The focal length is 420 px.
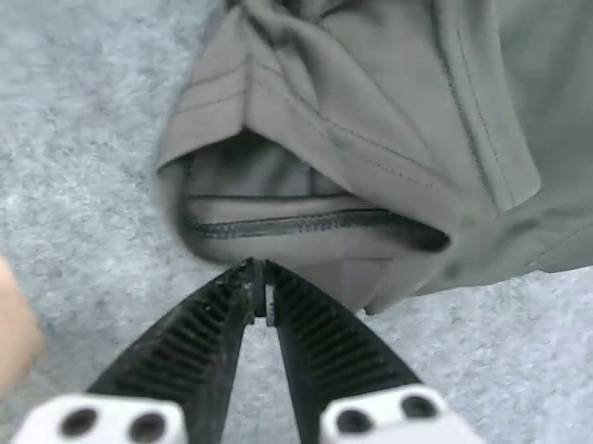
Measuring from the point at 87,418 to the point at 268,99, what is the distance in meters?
0.103

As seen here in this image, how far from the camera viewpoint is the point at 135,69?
134mm

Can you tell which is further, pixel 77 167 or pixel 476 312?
pixel 476 312

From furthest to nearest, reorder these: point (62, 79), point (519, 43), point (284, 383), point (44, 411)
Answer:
point (284, 383) → point (519, 43) → point (62, 79) → point (44, 411)

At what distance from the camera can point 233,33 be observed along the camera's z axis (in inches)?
5.28

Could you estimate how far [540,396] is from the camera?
255 mm

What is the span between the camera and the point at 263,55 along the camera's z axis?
0.451ft

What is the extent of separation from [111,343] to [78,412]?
0.346ft

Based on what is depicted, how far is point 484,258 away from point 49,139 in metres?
0.177

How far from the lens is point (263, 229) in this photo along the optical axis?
0.512 feet

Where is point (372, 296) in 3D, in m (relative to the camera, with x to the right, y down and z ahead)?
(0.034, 0.034, 0.178)

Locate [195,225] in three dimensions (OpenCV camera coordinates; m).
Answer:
(-0.034, 0.003, 0.151)

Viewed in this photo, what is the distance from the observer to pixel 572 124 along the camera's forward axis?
0.578 feet

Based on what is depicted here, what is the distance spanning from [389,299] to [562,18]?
128 mm

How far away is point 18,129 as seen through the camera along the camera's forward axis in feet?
0.435

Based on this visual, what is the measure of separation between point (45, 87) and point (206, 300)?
0.275 ft

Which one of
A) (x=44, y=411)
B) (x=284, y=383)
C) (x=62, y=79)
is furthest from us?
(x=284, y=383)

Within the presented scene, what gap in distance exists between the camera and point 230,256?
156 mm

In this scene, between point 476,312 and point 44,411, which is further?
point 476,312

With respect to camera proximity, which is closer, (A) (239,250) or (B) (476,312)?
(A) (239,250)

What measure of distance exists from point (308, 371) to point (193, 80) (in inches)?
3.82

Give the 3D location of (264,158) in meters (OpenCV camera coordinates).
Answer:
(-0.010, -0.021, 0.152)

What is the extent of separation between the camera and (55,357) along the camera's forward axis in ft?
0.546
